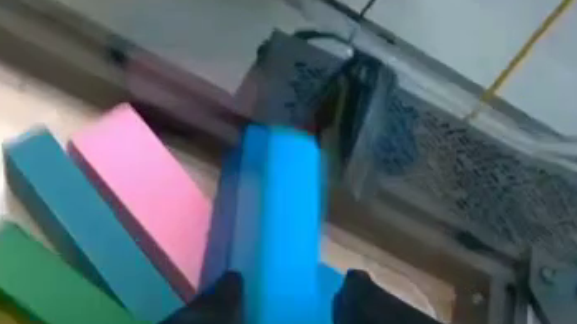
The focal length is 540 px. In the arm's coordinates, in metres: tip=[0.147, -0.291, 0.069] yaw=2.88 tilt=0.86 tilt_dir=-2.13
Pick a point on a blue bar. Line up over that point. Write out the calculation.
Blue bar: pixel (281, 255)
Going straight down, the gripper lands at: (275, 301)
Gap right in the image ≈ 0.001 m
Gap up in the image ≈ 0.012 m
Image right, in the arm's axes = (cos(yaw), sin(yaw)) = (cos(2.88), sin(2.88)) = (-0.966, 0.259)
Image up, in the arm's axes = (-sin(yaw), cos(yaw)) = (-0.259, -0.966)
Move = gap right * image right + gap up * image up = 0.001 * (-0.966, 0.259) + 0.012 * (-0.259, -0.966) = (-0.004, -0.011) m
New position = tip + move = (0.147, -0.291) + (-0.004, -0.011) = (0.143, -0.302) m
Distance to move = sqrt((-0.004)^2 + (-0.011)^2) = 0.012 m
Lined up already (within 0.02 m)? 0.012 < 0.02, so yes
